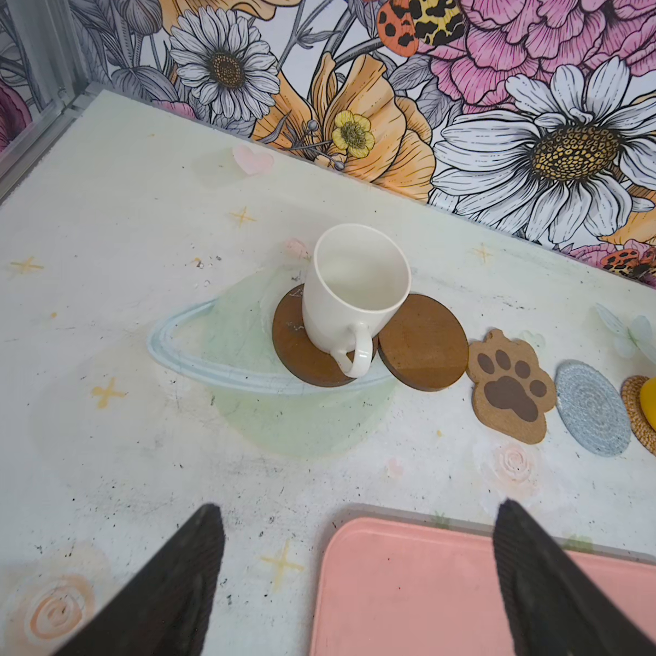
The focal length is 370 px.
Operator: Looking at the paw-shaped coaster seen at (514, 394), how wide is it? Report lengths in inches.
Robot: 4.4 inches
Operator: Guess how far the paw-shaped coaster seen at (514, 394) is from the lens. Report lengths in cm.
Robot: Roughly 41.7 centimetres from the viewpoint.
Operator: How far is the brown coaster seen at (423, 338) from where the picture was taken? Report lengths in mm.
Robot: It's about 407 millimetres away.
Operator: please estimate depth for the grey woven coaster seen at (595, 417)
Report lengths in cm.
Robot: I'd estimate 44.0 centimetres.
